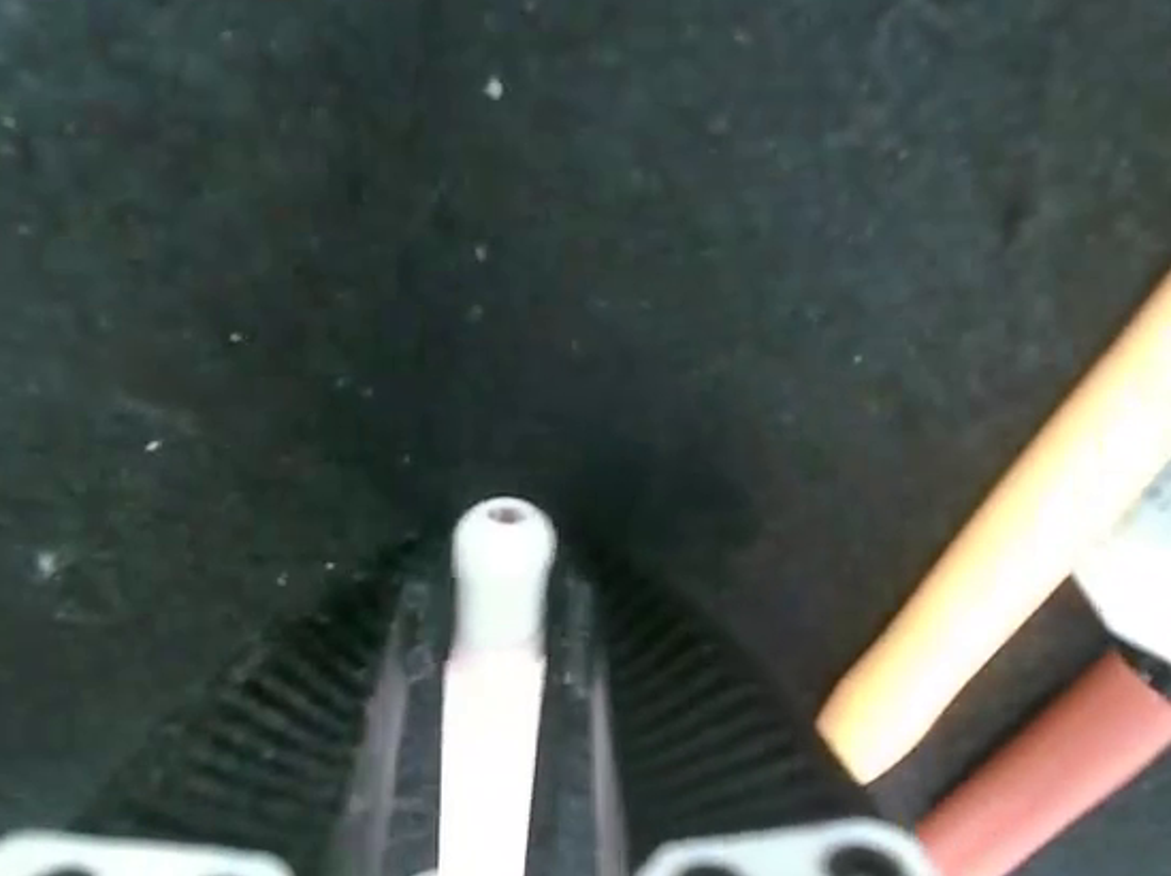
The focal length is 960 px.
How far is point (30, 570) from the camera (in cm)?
12.2
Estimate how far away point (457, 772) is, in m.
0.133
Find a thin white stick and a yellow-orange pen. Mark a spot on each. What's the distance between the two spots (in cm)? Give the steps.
Thin white stick: at (502, 548), depth ≈ 11.6 cm
Yellow-orange pen: at (1063, 508), depth ≈ 11.0 cm
Difference in the image plane ≈ 6.4 cm
Depth difference = 11.6 − 11.0 = 0.6 cm
Total distance = √(difference in the image plane² + depth difference²) = √(6.4² + 0.6²) = 6.4 cm
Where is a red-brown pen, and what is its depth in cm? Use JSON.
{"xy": [1063, 781], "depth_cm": 13.1}
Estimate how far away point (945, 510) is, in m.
0.113
